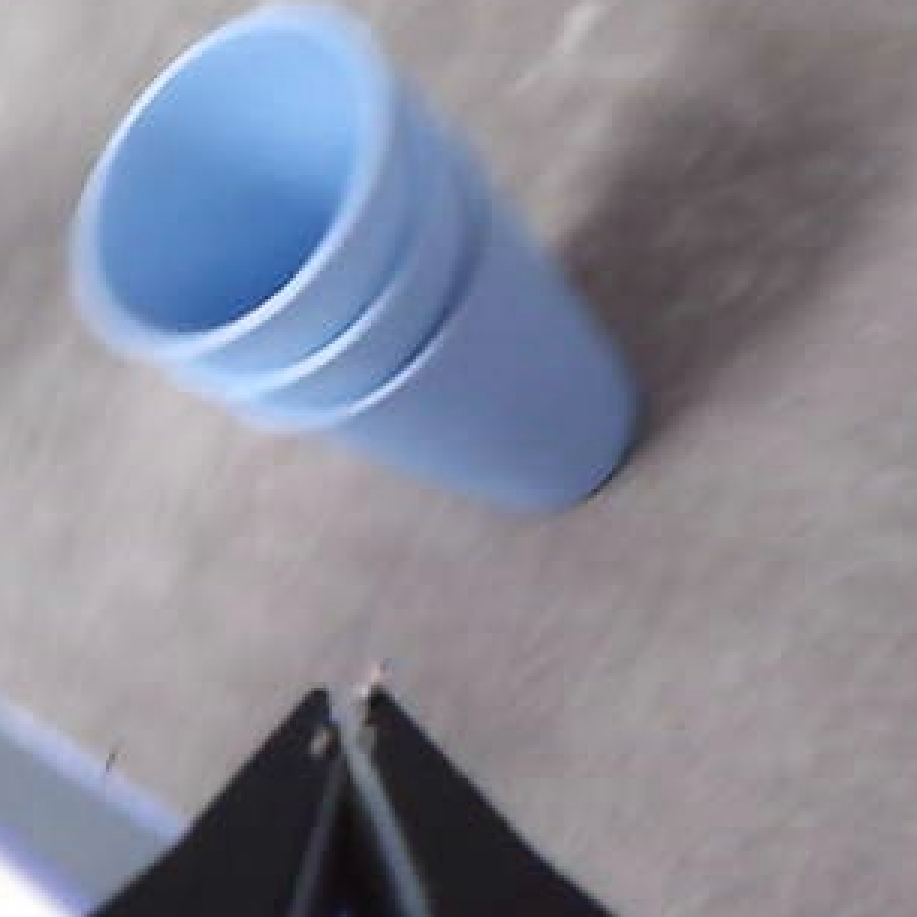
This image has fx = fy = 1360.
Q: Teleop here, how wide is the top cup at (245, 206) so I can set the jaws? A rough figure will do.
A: 8 cm
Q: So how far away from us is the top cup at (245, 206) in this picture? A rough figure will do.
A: 33 cm
